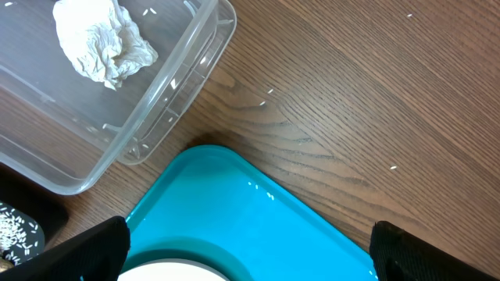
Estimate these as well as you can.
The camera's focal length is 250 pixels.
1. In this wrist-cam shot, is the crumpled tissue on the left or the right side of the fingers?
left
2. How far ahead along the tool axis is the crumpled tissue from the TCP? Answer in cm. Leave out the unit.
15.4
3. What vertical offset, in the gripper frame, lies between the crumpled tissue and the gripper's approach axis? Answer in cm.
up by 5.3
